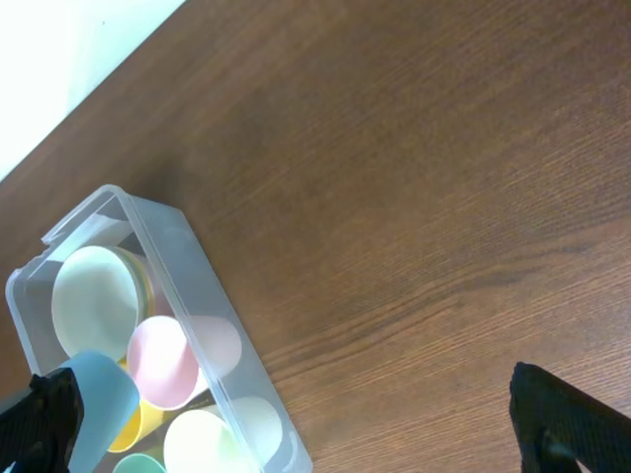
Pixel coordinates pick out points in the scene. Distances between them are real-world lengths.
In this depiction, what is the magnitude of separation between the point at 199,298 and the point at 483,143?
0.27 meters

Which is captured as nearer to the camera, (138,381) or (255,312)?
(138,381)

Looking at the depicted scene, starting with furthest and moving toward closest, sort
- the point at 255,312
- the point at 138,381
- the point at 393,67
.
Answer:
the point at 255,312, the point at 393,67, the point at 138,381

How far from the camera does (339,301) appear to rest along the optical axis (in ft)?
1.26

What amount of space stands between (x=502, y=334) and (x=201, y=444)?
25.0cm

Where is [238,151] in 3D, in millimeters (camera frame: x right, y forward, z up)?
(-80, 435, 87)

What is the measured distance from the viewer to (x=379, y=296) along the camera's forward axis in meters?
0.37

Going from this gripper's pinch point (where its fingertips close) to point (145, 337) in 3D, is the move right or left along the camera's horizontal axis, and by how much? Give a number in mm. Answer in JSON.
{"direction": "left", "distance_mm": 136}

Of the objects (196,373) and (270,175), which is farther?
(270,175)

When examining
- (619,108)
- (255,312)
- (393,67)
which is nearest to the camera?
(619,108)

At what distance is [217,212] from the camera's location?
441mm

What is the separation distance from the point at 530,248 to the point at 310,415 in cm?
23.4

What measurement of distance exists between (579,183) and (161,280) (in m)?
0.33

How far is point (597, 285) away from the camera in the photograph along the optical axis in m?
0.32

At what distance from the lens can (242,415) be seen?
0.33 m

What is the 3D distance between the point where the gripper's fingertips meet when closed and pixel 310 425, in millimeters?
326

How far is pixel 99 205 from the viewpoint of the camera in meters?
0.39

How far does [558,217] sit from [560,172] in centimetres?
3.3

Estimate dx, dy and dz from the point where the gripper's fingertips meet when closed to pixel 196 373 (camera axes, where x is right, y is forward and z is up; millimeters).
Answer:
(-87, 235, -74)

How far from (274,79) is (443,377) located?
0.32m

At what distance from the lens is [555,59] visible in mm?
333

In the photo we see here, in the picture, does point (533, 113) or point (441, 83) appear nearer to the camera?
point (533, 113)

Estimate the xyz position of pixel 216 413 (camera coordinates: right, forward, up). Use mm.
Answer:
(-79, 332, -140)

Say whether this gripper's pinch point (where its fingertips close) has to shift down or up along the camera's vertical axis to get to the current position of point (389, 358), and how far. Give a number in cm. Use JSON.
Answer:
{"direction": "down", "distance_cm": 6.8}

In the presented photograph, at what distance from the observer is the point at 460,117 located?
0.36 m

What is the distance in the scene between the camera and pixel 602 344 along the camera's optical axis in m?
0.31

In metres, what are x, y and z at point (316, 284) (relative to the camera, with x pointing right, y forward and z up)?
(0.000, 0.395, -0.044)
